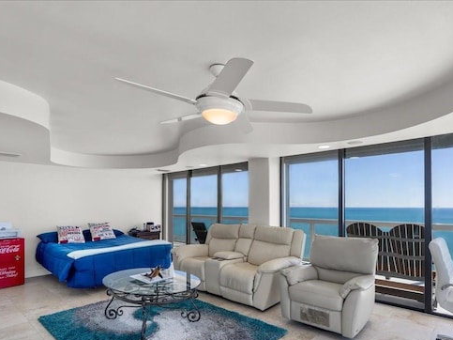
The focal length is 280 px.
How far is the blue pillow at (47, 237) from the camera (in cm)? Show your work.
Opposite edges: (36, 236), (57, 236)
Physical size ~ 40.5 cm
Apparent size = 57 - 36 = 21 px
Depth = focal length * physical size / apparent size = 280 * 40.5 / 21 = 540.0 cm
